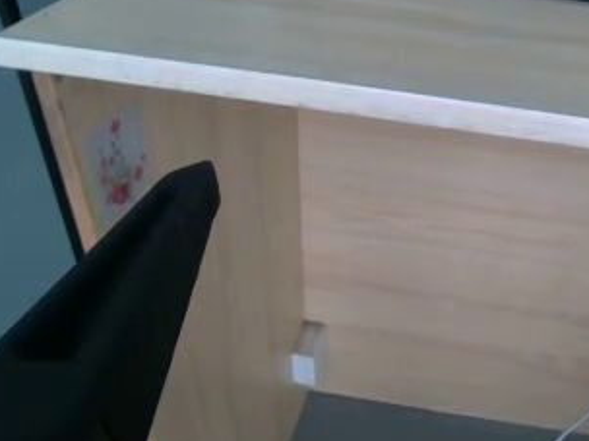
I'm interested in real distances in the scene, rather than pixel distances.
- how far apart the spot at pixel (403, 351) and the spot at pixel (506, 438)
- Approx. 26.5 cm
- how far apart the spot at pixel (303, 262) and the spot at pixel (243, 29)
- Approx. 70.8 cm
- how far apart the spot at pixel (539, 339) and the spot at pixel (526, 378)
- Approx. 10.8 cm
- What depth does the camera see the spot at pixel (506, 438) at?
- Approx. 117.5 cm
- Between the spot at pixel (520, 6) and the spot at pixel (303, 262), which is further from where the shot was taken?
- The spot at pixel (303, 262)
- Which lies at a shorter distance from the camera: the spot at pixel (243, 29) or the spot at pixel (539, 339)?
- The spot at pixel (243, 29)
